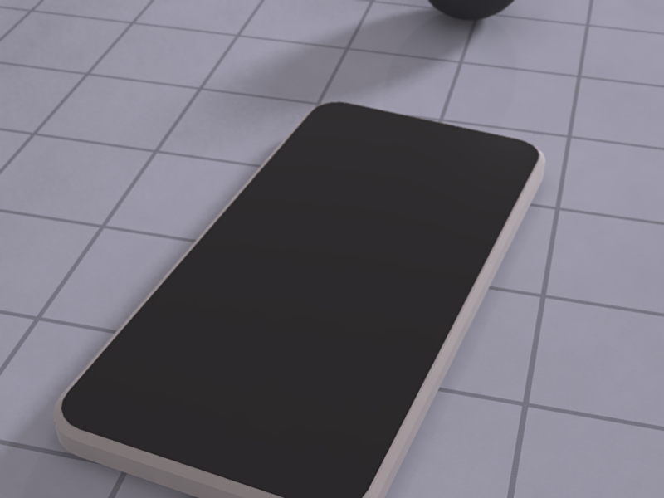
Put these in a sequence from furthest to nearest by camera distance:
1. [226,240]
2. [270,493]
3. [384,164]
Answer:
[384,164] > [226,240] > [270,493]

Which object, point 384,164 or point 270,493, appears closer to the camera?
point 270,493

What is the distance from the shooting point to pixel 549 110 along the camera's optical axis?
373mm

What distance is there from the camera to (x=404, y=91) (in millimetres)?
383

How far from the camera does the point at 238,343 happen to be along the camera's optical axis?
269mm

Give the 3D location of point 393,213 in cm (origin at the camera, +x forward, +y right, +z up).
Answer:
(31.2, 1.7, 1.0)

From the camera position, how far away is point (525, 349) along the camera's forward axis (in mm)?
280

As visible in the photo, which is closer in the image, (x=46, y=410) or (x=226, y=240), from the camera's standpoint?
(x=46, y=410)

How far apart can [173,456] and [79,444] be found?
22 mm

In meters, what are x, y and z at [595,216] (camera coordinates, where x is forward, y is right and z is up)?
(0.325, 0.075, 0.009)

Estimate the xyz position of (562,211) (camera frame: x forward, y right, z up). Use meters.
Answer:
(0.327, 0.066, 0.011)

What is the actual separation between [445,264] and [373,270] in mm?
19

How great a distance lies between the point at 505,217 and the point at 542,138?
0.194ft

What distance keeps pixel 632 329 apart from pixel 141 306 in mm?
123

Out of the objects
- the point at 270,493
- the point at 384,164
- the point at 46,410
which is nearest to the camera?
the point at 270,493

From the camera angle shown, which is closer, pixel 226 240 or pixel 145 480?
pixel 145 480

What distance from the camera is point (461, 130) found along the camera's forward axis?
1.138 feet

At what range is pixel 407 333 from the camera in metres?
0.27

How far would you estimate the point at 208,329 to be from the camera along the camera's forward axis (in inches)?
10.73

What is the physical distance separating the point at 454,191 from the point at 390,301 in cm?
5.3

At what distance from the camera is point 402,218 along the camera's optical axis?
1.016 feet

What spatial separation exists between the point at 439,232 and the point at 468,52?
4.82 inches

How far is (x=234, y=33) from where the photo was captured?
417mm
